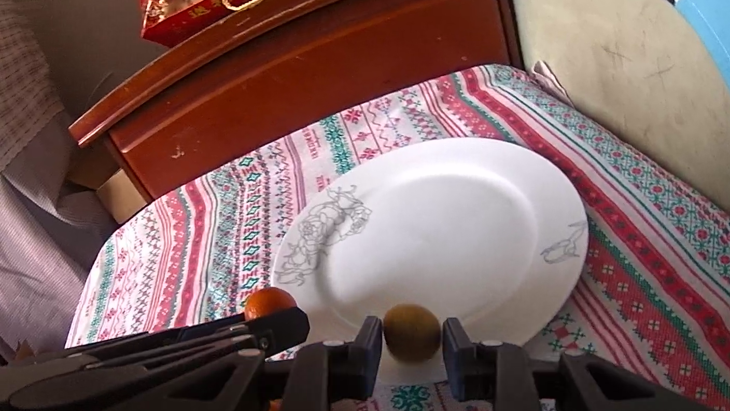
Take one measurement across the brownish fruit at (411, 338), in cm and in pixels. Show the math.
True size: about 2.3 cm
Edge pixels: (411, 304), (411, 362)
Size in the image = 362 - 304 = 58 px
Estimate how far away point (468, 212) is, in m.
0.26
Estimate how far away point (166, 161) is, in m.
0.34
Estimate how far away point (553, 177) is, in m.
0.24
